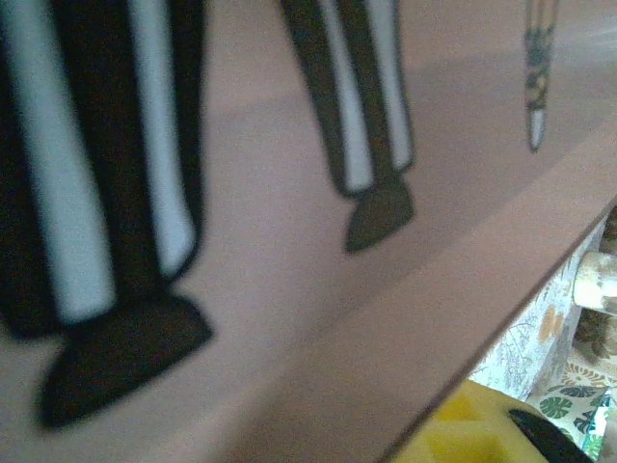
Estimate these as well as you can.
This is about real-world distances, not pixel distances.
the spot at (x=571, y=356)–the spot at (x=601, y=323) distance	58 millimetres
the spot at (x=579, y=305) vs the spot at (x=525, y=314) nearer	the spot at (x=525, y=314)
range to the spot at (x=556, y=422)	322 millimetres
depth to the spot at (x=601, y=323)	484 millimetres
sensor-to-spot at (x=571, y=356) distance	501 millimetres
